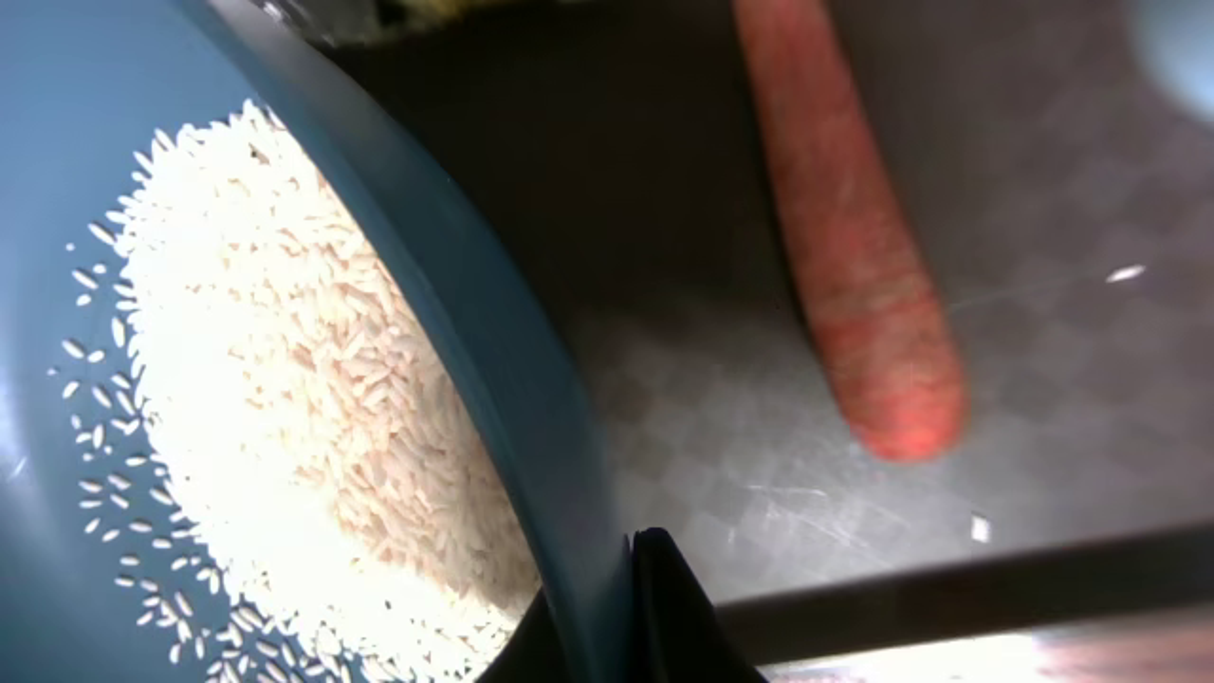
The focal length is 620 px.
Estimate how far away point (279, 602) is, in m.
0.133
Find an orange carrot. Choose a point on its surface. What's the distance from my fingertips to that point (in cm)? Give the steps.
Where the fingertips would meet: pixel (606, 561), depth: about 9.5 cm
Orange carrot: pixel (846, 247), depth: about 13.1 cm
Ahead = object depth - fingertip depth = 13.1 - 9.5 = 3.6 cm
Right of the fingertips: about 5.1 cm
Down from the fingertips: about -5.4 cm
Straight-line distance = sqrt(ahead^2 + right^2 + down^2) = sqrt(3.6^2 + 5.1^2 + (-5.4)^2) = 8.3 cm
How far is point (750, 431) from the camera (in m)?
0.166
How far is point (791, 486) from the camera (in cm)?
16.5
